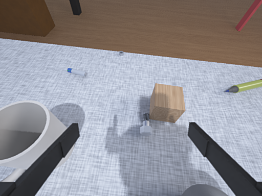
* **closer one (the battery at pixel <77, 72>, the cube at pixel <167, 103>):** The cube
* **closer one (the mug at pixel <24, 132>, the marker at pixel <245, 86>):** The mug
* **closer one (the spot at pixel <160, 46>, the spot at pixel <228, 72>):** The spot at pixel <228, 72>
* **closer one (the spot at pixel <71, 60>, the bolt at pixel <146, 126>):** The bolt at pixel <146, 126>
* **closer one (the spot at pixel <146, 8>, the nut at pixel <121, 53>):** The nut at pixel <121, 53>
